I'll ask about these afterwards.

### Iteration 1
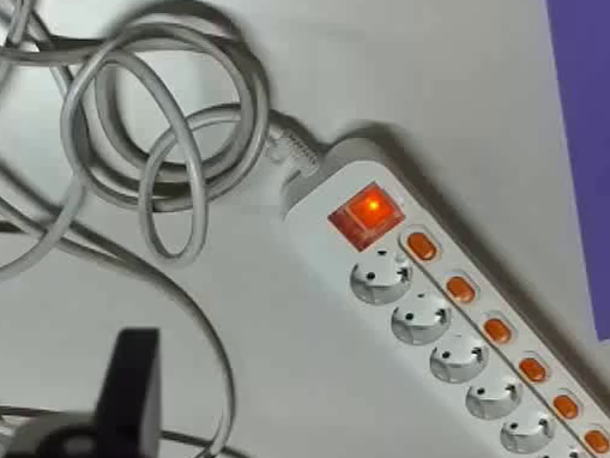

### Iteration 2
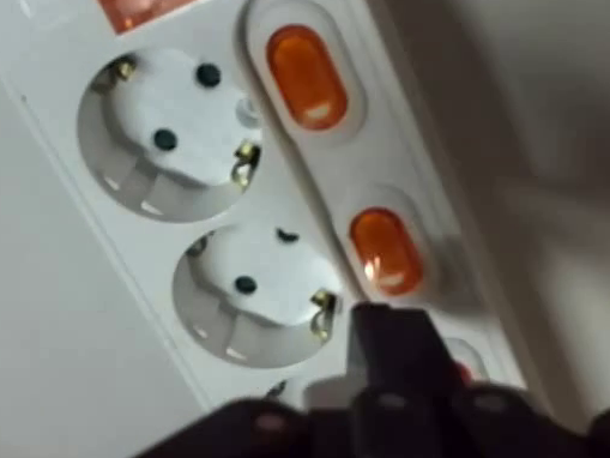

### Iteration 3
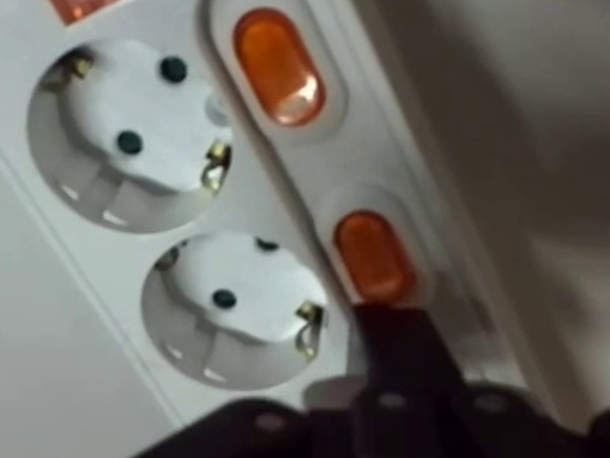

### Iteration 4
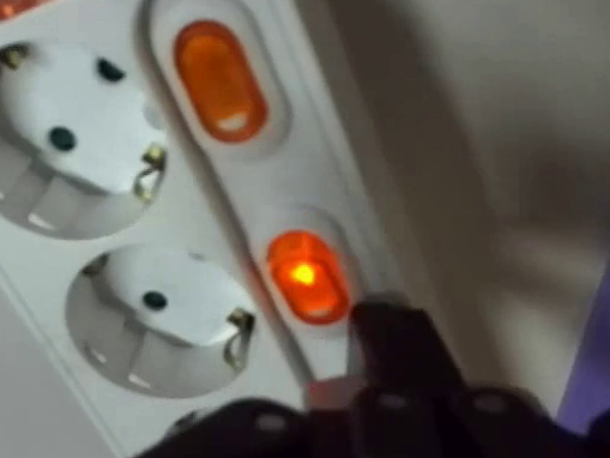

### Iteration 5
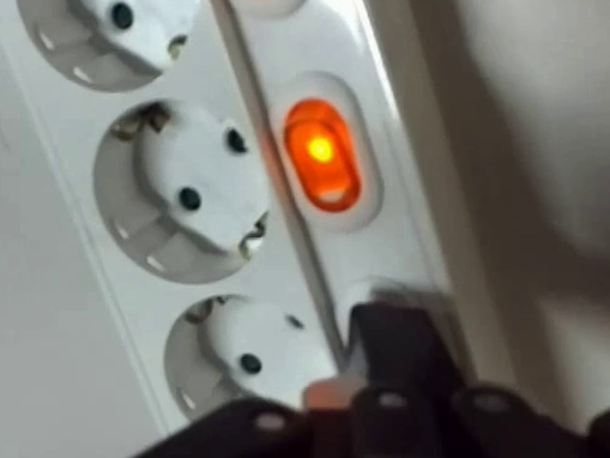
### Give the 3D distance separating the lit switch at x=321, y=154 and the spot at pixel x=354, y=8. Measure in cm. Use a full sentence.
The distance of the lit switch at x=321, y=154 from the spot at pixel x=354, y=8 is about 2.7 centimetres.

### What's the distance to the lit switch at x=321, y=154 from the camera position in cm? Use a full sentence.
Seen from the camera, the lit switch at x=321, y=154 lies at a depth of 16.6 centimetres.

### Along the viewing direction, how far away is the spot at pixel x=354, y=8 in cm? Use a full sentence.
The estimated depth of the spot at pixel x=354, y=8 from the camera is 15.3 centimetres.

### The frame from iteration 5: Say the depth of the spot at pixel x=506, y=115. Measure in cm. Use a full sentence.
The range from the camera to the spot at pixel x=506, y=115 is 19.0 centimetres.

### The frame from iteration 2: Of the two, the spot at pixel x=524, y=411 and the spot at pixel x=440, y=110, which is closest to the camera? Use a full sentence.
When the spot at pixel x=524, y=411 and the spot at pixel x=440, y=110 are compared by distance to the camera, the closer is the spot at pixel x=524, y=411.

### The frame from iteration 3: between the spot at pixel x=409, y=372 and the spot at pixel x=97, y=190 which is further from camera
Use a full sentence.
Depth comparison of the spot at pixel x=409, y=372 and the spot at pixel x=97, y=190: the farther is the spot at pixel x=97, y=190.

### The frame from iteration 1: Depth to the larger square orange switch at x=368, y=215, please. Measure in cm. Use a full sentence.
By my estimate, the larger square orange switch at x=368, y=215 is 52.8 centimetres from the camera.

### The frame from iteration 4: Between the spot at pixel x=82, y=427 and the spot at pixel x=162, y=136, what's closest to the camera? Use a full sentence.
Between the spot at pixel x=82, y=427 and the spot at pixel x=162, y=136, the one more in the foreground is the spot at pixel x=162, y=136.

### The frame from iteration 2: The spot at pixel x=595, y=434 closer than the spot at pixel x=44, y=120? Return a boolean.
True

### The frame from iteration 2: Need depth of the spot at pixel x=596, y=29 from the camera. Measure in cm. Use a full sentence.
The spot at pixel x=596, y=29 sits 20.4 centimetres from the camera.

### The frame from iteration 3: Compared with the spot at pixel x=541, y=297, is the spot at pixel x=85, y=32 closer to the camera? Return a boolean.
True

